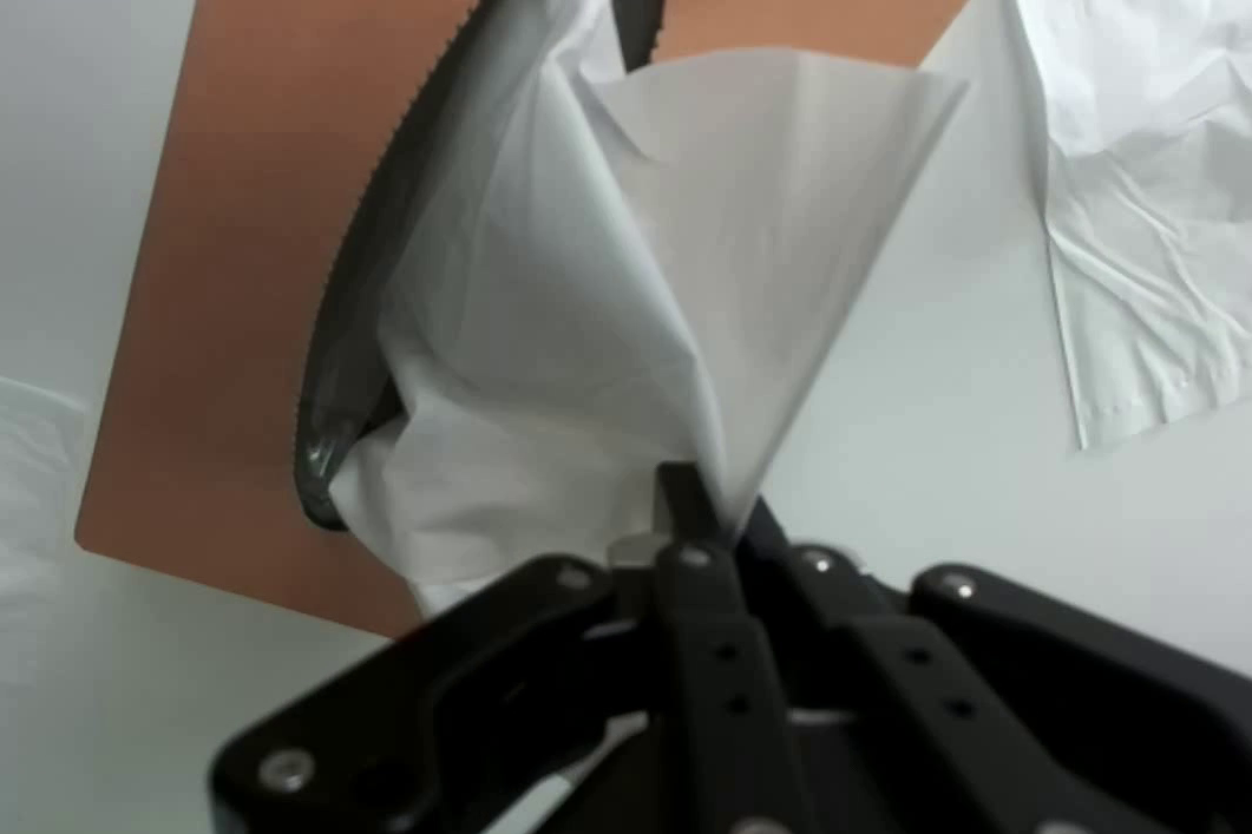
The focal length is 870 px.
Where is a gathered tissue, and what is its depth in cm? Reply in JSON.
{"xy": [659, 210], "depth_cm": 14.5}
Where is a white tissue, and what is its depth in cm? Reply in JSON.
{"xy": [1167, 72], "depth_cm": 27.2}
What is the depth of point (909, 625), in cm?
10.4
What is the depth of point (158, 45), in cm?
26.8
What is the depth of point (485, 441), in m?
0.177
